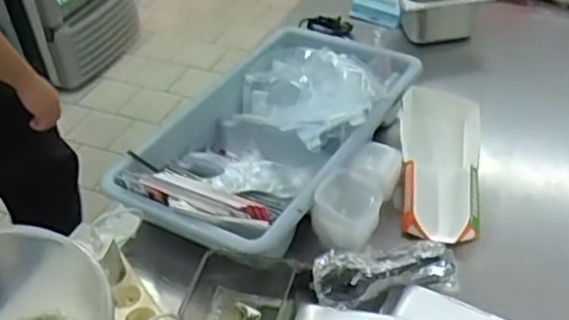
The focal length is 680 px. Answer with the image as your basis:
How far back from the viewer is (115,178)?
37.70 inches

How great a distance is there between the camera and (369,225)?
35.52 inches

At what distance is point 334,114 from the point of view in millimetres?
1026

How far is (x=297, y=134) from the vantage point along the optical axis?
1027mm

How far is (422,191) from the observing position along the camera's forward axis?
998 mm

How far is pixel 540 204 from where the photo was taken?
1001 millimetres

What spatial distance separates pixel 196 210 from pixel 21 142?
933mm

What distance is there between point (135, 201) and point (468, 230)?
18.26 inches

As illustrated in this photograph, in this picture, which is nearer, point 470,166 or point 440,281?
point 440,281

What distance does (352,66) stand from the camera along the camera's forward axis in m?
1.120

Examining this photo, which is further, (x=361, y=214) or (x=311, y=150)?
(x=311, y=150)

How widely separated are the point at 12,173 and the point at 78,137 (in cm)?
116.8

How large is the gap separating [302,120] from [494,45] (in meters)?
0.573

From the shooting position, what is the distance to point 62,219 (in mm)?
1769

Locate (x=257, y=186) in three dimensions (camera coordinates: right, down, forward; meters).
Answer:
(-0.039, 0.038, 0.962)

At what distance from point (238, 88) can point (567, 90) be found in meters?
0.662

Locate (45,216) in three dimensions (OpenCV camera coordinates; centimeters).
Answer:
(-62.2, 14.8, 175.8)

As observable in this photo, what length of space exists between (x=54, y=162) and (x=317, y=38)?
80.4 centimetres

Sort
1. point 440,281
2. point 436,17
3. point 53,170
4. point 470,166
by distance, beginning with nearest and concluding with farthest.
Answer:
point 440,281
point 470,166
point 436,17
point 53,170

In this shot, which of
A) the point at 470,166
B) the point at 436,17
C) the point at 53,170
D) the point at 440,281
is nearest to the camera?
the point at 440,281

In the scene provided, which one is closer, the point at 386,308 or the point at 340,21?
the point at 386,308

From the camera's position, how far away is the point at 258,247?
851mm

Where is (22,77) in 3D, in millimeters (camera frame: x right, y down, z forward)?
(-520, -165, 1348)
